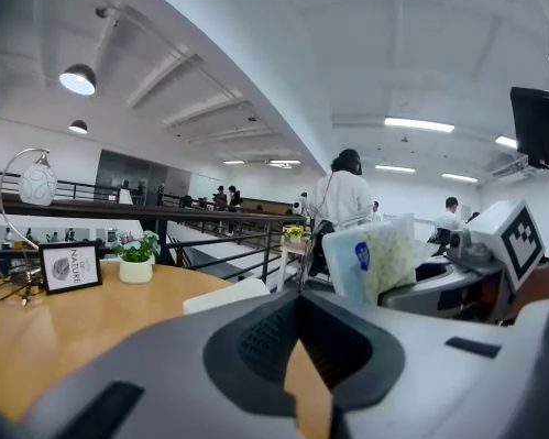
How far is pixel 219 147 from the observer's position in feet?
20.524

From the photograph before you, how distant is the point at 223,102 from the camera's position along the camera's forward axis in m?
3.617

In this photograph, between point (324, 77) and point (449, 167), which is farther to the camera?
point (449, 167)

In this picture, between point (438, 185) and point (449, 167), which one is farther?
point (438, 185)

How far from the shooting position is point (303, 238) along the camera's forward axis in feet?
5.541

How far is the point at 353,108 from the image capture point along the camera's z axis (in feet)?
9.769

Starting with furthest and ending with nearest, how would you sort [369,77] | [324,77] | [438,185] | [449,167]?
1. [438,185]
2. [449,167]
3. [324,77]
4. [369,77]

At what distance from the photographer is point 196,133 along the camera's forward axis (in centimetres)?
546.8

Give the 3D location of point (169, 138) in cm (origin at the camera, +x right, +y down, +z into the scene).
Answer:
(-387.6, -289.8, 527.1)

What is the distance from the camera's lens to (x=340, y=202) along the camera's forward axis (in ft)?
3.778

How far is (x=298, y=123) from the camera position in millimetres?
2123

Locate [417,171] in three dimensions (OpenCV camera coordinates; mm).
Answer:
(5112, -1749, 4538)

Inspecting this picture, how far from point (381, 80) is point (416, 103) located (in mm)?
968

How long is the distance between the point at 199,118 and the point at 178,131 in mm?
1552

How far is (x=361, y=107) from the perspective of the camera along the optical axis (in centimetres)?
286.6

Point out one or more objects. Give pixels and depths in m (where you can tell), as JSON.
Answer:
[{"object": "packet", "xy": [384, 258], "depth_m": 0.116}, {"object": "desk", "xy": [55, 321]}, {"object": "small framed sign", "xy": [69, 267]}]

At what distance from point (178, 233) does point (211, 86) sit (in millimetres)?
3898

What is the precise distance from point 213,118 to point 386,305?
5.605 metres
